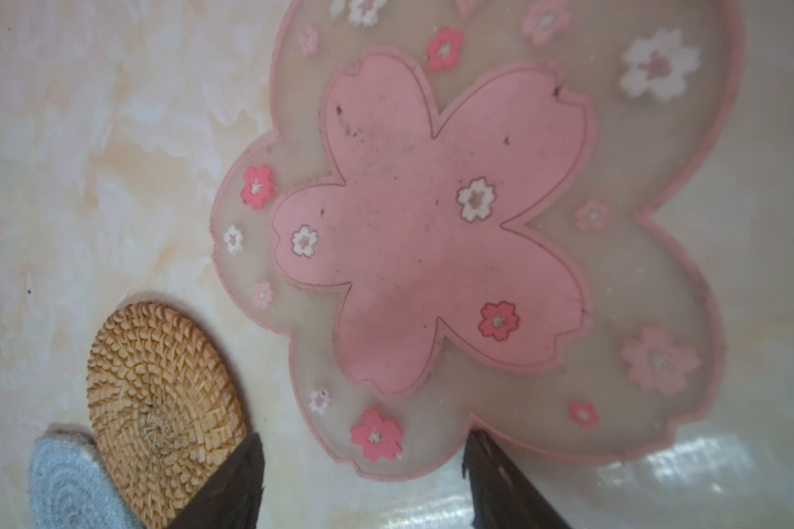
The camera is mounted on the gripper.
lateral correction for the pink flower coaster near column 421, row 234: Right.
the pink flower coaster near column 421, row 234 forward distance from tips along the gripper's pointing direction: 2.9 centimeters.
